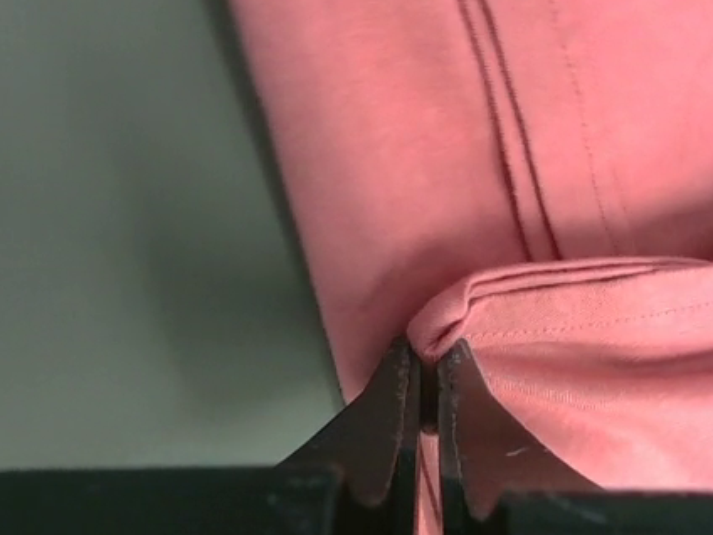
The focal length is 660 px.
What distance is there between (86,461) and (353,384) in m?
0.06

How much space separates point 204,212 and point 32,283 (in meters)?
0.03

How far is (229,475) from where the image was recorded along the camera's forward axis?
0.115 ft

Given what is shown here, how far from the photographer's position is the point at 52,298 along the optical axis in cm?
12.0

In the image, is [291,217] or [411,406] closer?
[411,406]

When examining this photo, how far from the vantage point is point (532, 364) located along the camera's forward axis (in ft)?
0.53

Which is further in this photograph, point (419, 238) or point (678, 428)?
point (678, 428)

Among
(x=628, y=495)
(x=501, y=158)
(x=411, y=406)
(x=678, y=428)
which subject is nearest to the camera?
(x=628, y=495)

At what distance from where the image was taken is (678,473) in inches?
7.63

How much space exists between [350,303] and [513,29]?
67mm

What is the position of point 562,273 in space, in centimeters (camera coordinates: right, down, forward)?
(5.0, 0.1, 15.6)

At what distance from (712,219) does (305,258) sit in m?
0.12

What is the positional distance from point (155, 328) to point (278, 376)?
29mm

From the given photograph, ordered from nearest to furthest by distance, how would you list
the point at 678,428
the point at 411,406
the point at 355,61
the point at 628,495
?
the point at 628,495 < the point at 411,406 < the point at 355,61 < the point at 678,428

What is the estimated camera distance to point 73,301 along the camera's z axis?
12.1cm

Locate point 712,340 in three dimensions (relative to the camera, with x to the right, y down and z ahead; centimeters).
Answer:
(10.5, 2.2, 18.3)

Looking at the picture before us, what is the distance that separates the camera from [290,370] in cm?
14.5

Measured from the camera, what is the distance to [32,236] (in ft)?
0.38

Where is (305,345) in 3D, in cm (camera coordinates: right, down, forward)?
(-1.1, 1.7, 14.4)

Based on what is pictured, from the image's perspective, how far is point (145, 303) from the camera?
0.13 m

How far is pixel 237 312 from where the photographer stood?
13.5cm

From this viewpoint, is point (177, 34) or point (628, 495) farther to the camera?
point (177, 34)

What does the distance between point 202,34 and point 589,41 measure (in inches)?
3.33
